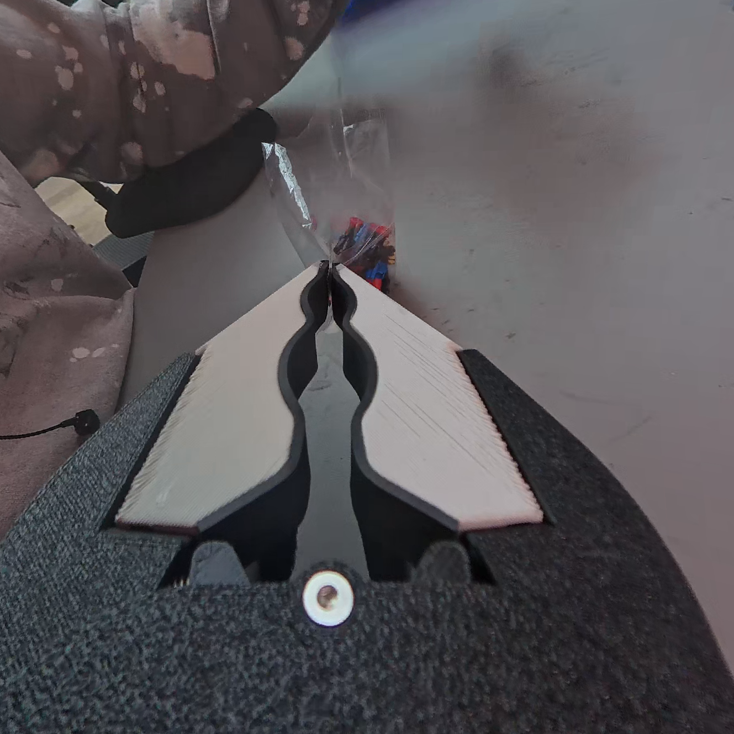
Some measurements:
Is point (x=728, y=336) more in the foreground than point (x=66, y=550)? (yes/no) No.
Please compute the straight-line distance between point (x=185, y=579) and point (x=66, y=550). 0.017 metres.
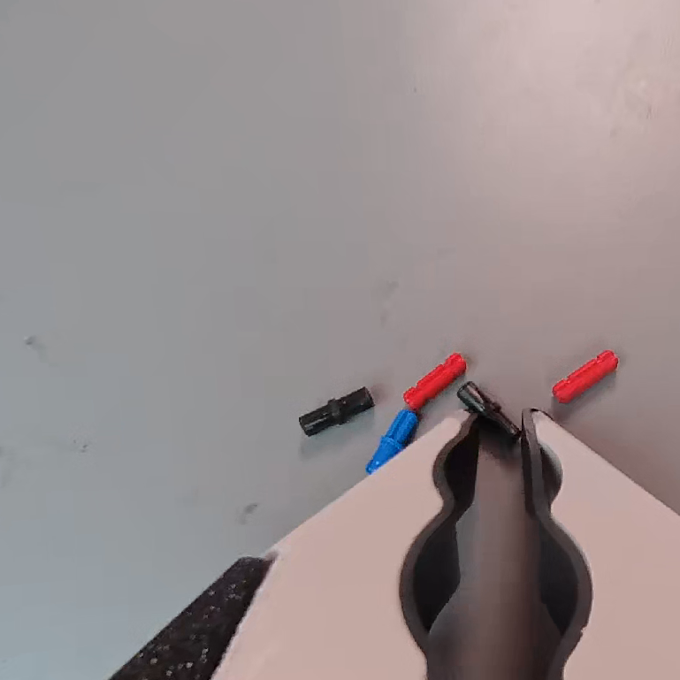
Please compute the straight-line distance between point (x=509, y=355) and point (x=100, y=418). 0.092 metres.
